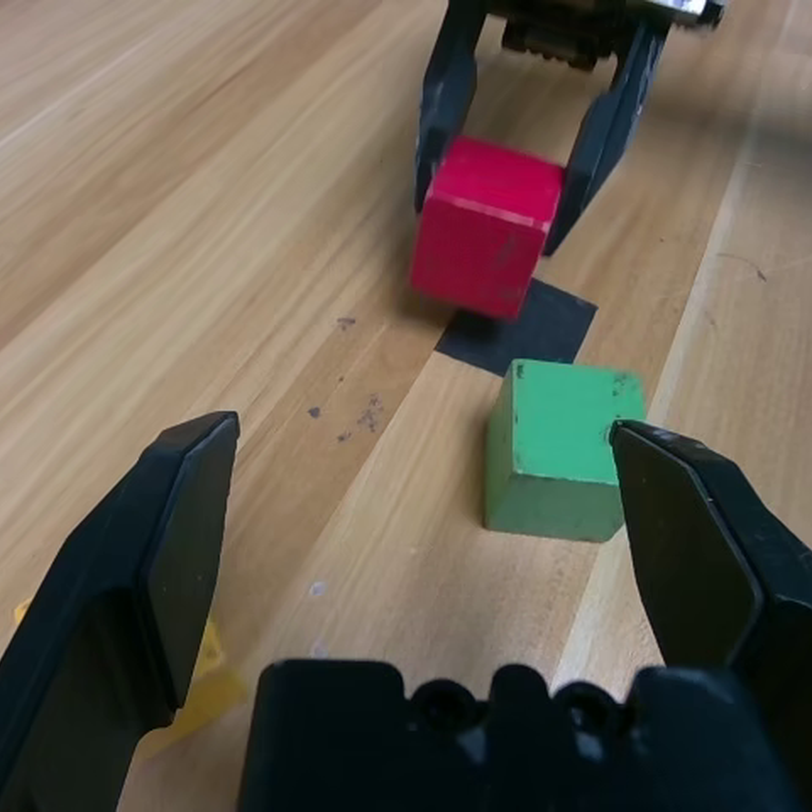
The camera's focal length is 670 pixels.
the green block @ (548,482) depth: 0.182 m.
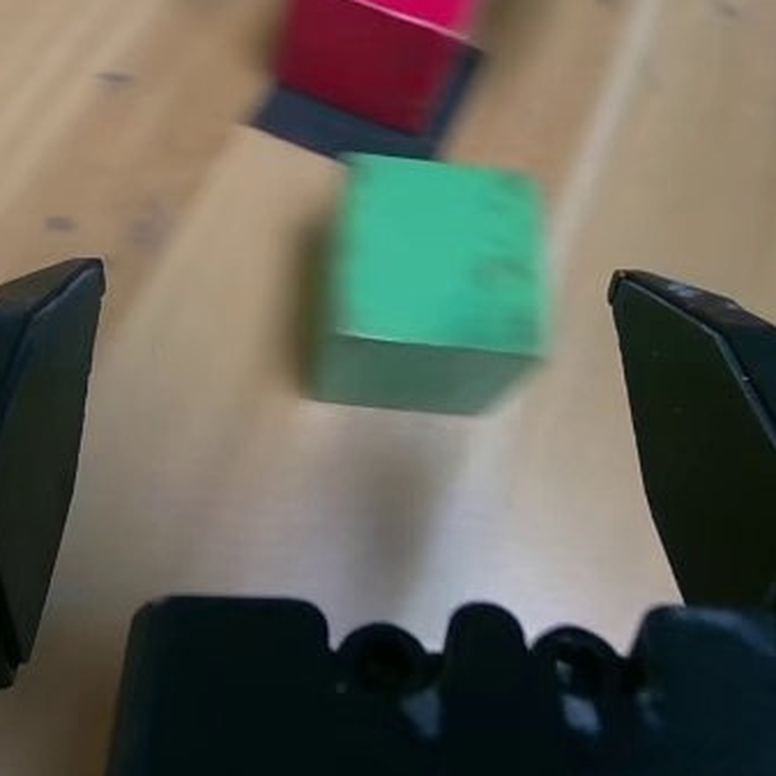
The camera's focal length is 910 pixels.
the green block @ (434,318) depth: 0.166 m.
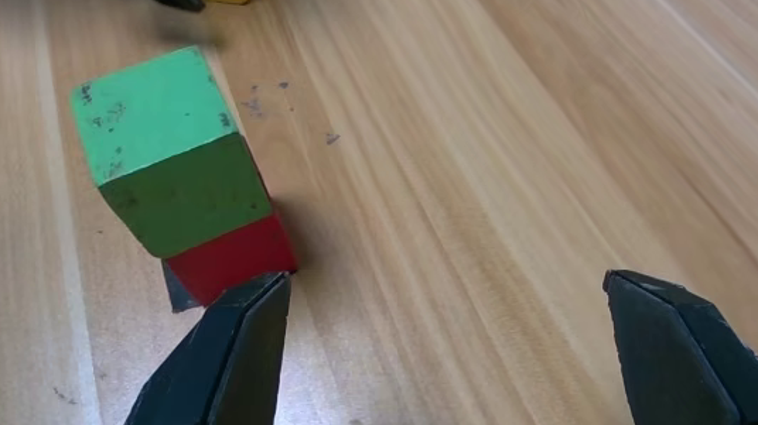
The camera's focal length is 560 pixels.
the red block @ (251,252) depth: 0.192 m.
